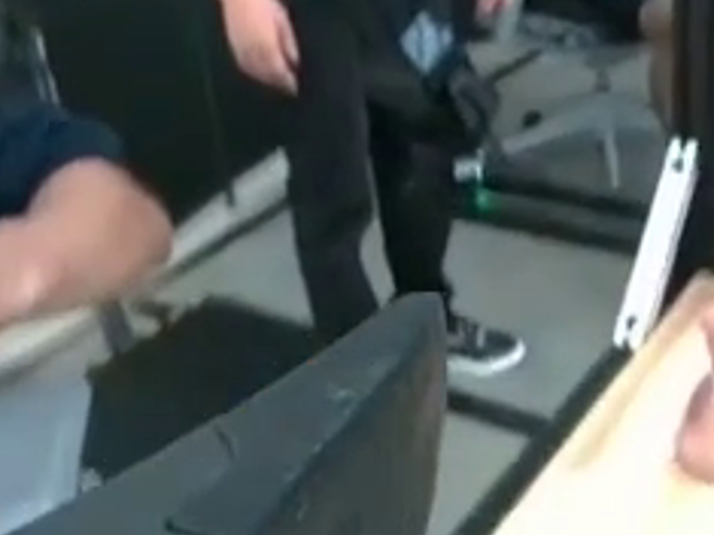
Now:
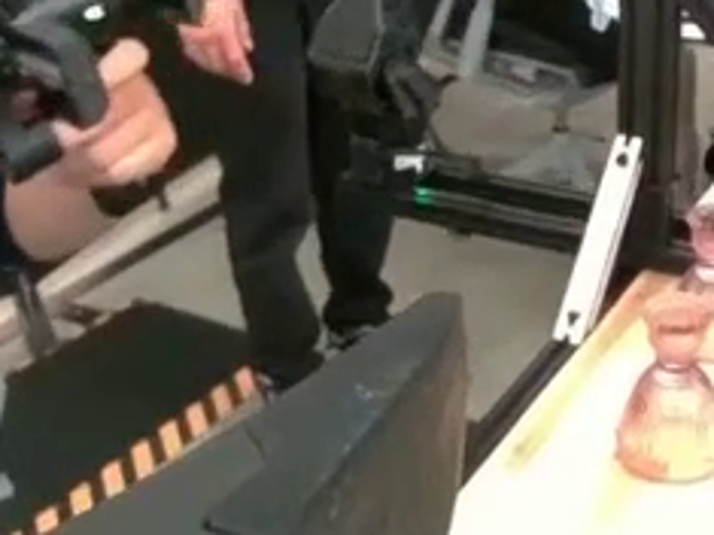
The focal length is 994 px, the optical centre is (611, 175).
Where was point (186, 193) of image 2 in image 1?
[254, 187]
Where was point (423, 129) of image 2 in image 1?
[483, 135]
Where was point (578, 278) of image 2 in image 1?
[636, 284]
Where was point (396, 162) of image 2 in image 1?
[457, 170]
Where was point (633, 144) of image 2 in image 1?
[688, 148]
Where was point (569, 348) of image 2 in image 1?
[628, 353]
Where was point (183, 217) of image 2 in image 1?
[251, 212]
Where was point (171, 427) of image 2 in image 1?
hidden
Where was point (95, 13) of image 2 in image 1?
moved
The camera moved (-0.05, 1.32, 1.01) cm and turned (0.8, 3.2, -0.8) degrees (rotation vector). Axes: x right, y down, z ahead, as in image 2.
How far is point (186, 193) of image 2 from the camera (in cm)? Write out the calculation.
In image 1: (254, 187)
Lens distortion: small
Corrected for the turn = (254, 187) rotated by (-0.8, -3.2, 0.8) degrees = (190, 196)
Disparity in x = 190 - 186 = 4 px, too small to triangulate
Estimated depth ≈ 280.0 cm
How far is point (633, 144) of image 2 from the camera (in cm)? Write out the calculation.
In image 1: (688, 148)
Lens distortion: small
Corrected for the turn = (688, 148) rotated by (-0.8, -3.2, 0.8) degrees = (633, 163)
Disparity in y = 163 - 144 = 19 px
Pixels from centre = 163 - 175 = -12 px
Depth = (focal length × move down - pixels from centre × move ahead) / disparity = (994 × 1.32 - (-12) × 1.01) / 19 = (1312.08 - (-12.12)) / 19 = 1324.2 / 19 = 69.7 cm
